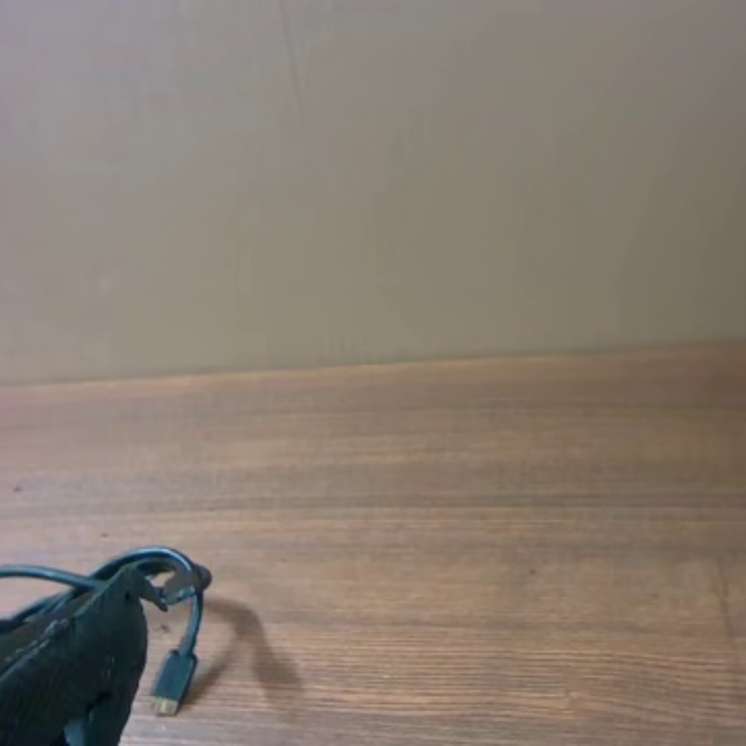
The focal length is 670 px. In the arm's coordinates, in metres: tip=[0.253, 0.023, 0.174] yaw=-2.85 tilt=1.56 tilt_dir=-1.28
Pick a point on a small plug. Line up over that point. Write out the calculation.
Small plug: at (179, 666)
Spot straight below the gripper: below the image
Offset right in the image: about -0.167 m
Offset up in the image: about 0.163 m
Image right, in the arm's axes = (cos(yaw), sin(yaw)) = (cos(-2.85), sin(-2.85)) = (-0.958, -0.287)
Image up, in the arm's axes = (-sin(yaw), cos(yaw)) = (0.287, -0.958)
Move = offset right * image right + offset up * image up = -0.167 * (-0.958, -0.287) + 0.163 * (0.287, -0.958) = (0.207, -0.108) m
New position = tip + move = (0.253, 0.023) + (0.207, -0.108) = (0.460, -0.085) m
Length of the move = sqrt(0.207^2 + (-0.108)^2) = 0.233 m
Lined up before moving (within 0.02 m)? 0.233 >= 0.02, so no
